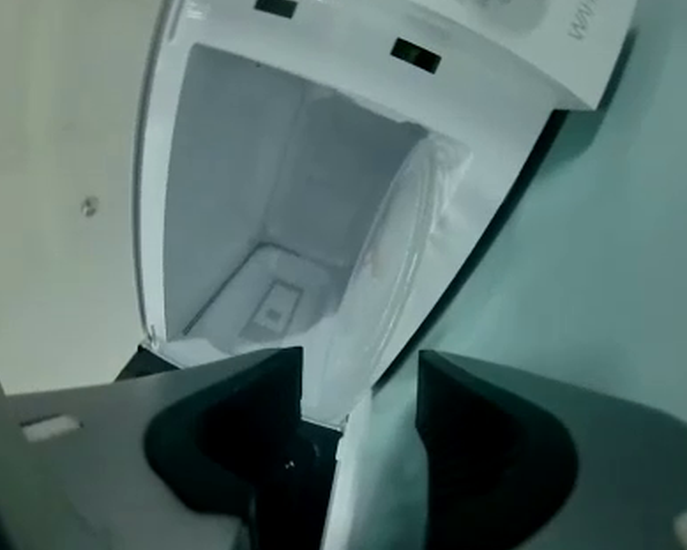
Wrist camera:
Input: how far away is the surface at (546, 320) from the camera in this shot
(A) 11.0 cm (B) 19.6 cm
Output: (A)
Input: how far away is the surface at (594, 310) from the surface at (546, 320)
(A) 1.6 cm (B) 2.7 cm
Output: (B)
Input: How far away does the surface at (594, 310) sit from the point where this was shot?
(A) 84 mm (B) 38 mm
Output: (A)
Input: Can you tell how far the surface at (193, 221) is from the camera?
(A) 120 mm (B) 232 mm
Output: (B)
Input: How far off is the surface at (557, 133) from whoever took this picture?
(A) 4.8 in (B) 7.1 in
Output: (A)
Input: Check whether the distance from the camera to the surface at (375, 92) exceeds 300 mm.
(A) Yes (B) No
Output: (B)
